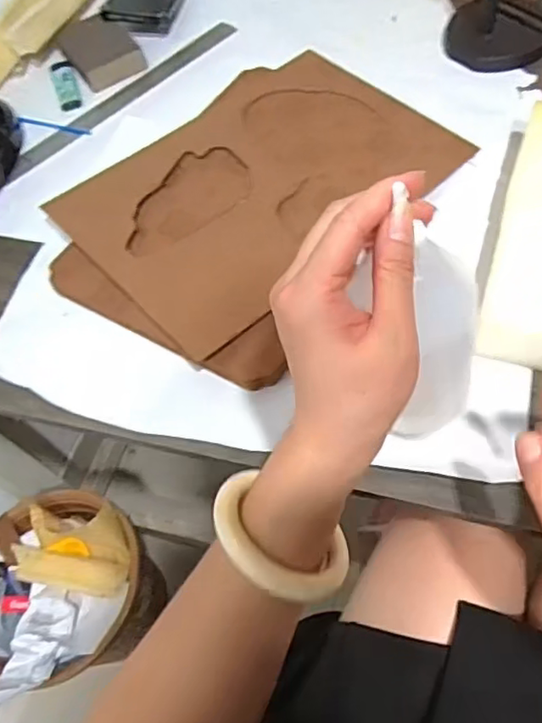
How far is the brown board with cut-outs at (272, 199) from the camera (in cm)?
55.9
